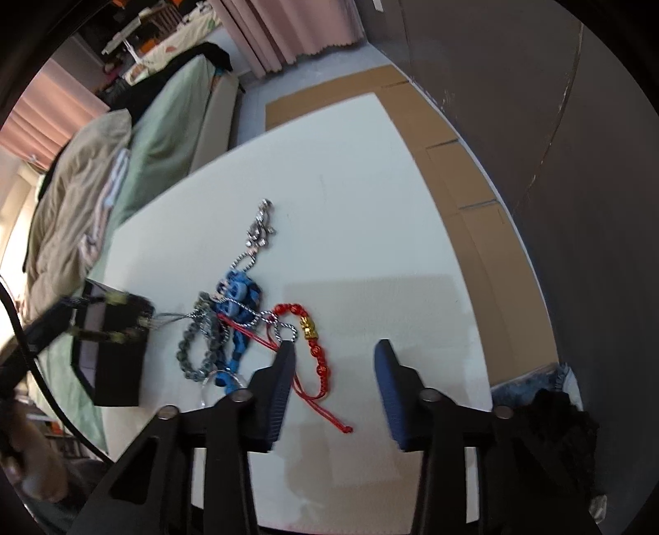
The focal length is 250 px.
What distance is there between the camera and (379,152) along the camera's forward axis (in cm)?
17.9

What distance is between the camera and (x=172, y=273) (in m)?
0.22

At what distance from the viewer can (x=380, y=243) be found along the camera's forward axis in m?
0.16

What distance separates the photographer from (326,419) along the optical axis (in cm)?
13.7

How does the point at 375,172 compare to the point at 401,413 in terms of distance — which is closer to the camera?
the point at 401,413

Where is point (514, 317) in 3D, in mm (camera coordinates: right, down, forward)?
(423, 81, 478)

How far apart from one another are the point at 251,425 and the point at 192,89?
1043 millimetres

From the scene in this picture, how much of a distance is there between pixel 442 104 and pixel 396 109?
17.9 centimetres

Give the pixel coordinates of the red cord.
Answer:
(316, 353)

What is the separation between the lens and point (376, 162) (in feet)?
0.58

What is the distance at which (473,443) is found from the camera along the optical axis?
0.200ft

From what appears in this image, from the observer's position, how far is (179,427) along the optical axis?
6.0 cm

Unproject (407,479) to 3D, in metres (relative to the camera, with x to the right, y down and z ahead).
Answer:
(0.043, 0.113, 0.110)

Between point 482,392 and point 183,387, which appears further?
point 183,387

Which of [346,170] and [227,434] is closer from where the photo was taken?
[227,434]

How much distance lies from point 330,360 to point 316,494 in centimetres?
9.3

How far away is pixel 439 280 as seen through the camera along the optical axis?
0.14 metres

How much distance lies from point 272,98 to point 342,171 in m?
1.26
